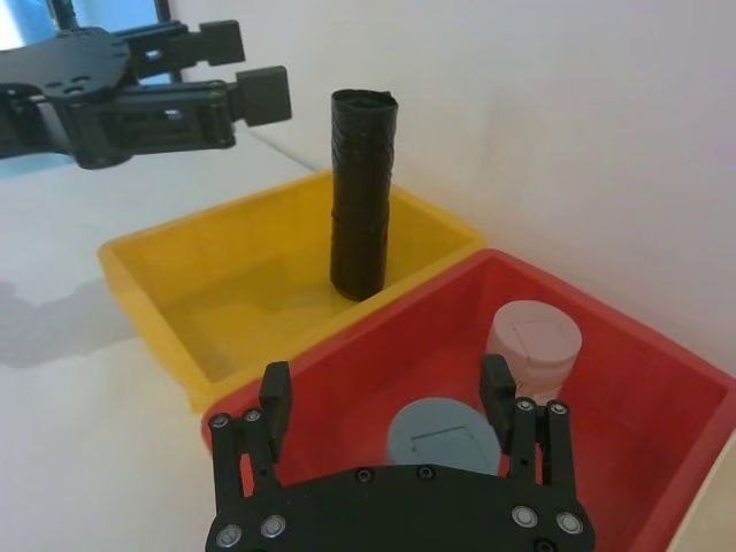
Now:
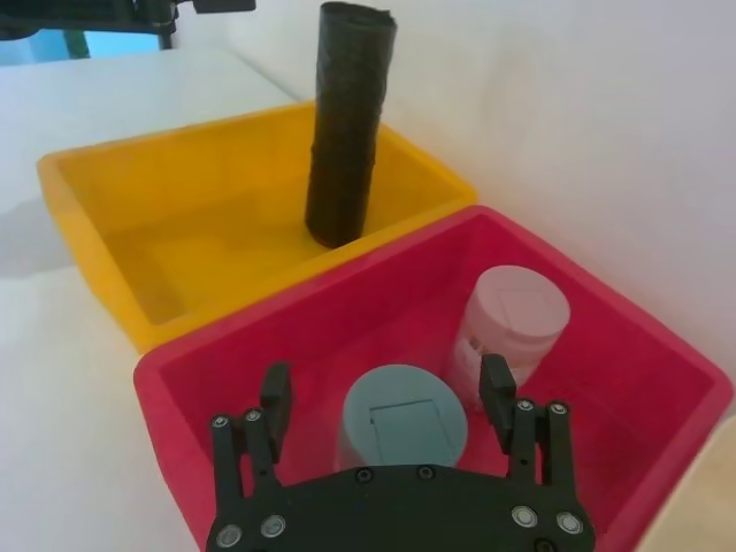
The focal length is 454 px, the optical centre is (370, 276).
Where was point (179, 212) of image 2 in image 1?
[217, 281]
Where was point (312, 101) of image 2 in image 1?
[328, 173]
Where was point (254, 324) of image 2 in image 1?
[299, 374]
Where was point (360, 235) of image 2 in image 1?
[382, 287]
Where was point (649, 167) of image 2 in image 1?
[638, 199]
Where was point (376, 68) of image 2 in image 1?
[384, 141]
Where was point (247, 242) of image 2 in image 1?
[280, 302]
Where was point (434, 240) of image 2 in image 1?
[450, 285]
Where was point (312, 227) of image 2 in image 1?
[337, 283]
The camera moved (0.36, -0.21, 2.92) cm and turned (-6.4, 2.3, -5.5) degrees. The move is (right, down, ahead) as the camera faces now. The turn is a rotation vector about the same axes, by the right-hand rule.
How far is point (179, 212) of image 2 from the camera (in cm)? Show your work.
Same point in image 1: (217, 281)
Lens distortion: small
Without the rotation = (217, 281) rotated by (6.4, -2.3, 5.5) degrees = (198, 214)
Disparity in x = 198 - 179 = 19 px
Pixels from centre = 198 - 370 = -172 px
Depth = (focal length * move right - pixels from centre * move ahead) / disparity = (454 * 0.36 - (-172) * 2.92) / 19 = (163.44 - (-502.24)) / 19 = 665.68 / 19 = 35.0 cm
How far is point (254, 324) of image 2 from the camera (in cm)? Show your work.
Same point in image 1: (299, 374)
Lens distortion: small
Without the rotation = (299, 374) rotated by (6.4, -2.3, 5.5) degrees = (275, 315)
Disparity in x = 275 - 254 = 21 px
Pixels from centre = 275 - 370 = -95 px
Depth = (focal length * move right - pixels from centre * move ahead) / disparity = (454 * 0.36 - (-95) * 2.92) / 21 = (163.44 - (-277.4)) / 21 = 440.84 / 21 = 21.0 cm
